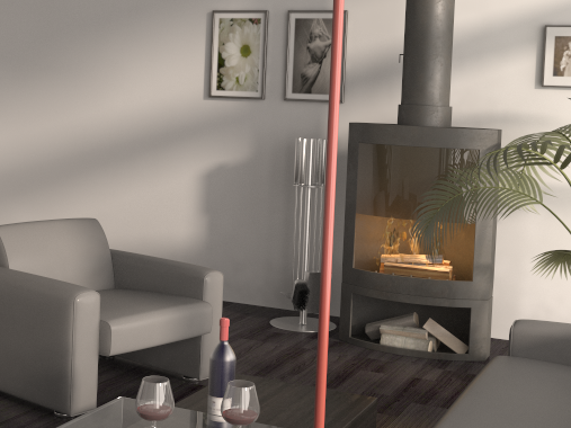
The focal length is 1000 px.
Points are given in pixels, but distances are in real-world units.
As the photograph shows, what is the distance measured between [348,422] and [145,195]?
11.9ft

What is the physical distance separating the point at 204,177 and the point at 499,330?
83.1 inches

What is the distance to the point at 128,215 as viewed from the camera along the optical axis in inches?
272

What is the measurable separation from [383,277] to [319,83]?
1.43 metres

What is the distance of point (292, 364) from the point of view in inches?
204

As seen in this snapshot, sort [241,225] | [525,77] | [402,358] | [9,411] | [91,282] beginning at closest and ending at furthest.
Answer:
[9,411]
[91,282]
[402,358]
[525,77]
[241,225]

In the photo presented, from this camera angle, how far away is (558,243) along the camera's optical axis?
588 cm

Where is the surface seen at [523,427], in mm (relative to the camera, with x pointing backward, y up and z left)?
(-3022, -617, -687)

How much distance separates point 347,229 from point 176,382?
1.47m

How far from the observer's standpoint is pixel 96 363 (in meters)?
4.12

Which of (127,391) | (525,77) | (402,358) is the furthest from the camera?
(525,77)

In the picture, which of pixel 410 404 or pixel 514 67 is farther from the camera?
pixel 514 67

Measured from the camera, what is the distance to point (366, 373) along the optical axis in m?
5.11

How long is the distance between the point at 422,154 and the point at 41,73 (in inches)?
122

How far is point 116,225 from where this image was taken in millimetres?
6946

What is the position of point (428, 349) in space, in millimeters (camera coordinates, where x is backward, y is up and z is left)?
(-5491, -722, -760)

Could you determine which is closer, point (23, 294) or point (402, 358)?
point (23, 294)

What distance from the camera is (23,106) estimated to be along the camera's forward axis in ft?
23.5

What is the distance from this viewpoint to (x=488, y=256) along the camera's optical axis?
543cm

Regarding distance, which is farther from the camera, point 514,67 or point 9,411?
point 514,67

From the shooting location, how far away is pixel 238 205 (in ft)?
21.6

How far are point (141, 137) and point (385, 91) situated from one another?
175 cm

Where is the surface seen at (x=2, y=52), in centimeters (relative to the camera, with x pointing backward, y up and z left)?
(-718, 119, 209)
